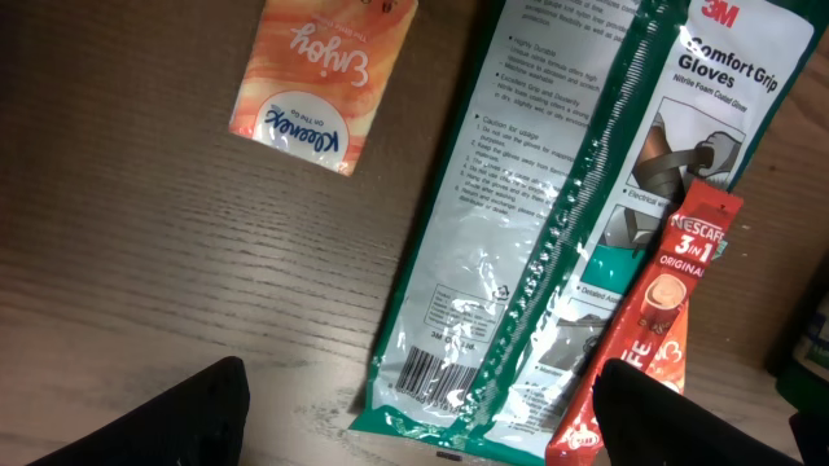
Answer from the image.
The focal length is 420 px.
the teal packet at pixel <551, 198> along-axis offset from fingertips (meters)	0.103
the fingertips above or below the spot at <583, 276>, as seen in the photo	below
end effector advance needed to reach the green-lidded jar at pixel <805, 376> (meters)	0.122
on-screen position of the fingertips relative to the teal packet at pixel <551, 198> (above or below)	below
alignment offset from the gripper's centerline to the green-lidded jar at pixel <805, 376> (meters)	right: 0.239, down: 0.120
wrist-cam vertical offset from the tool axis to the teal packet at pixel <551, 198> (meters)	up: 0.004
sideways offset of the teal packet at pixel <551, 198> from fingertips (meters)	right: 0.060
